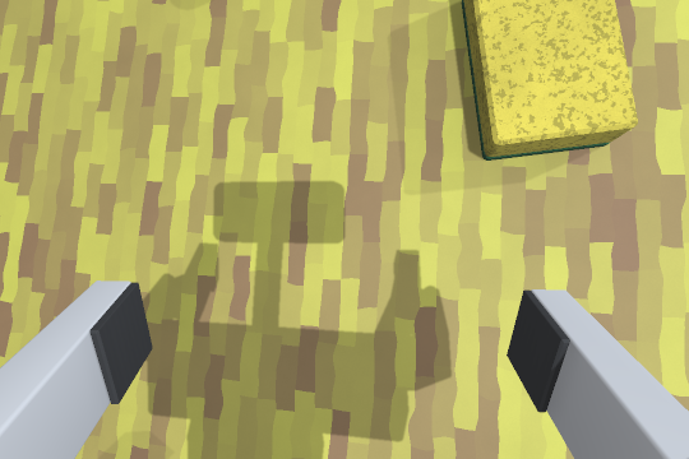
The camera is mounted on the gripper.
<question>how much up/down does the arm need to go, in the gripper frame, to face the sponge straight on
In centimetres, please. A rough figure will do.</question>
<answer>up by 5</answer>
<question>how much distance between gripper fingers and the spot at pixel (55, 230)
In centimetres, please. A rough figure will do.</question>
<answer>25</answer>
<question>tcp to the sponge along the approach axis, how far
In centimetres, please. A rough figure will do.</question>
<answer>12</answer>
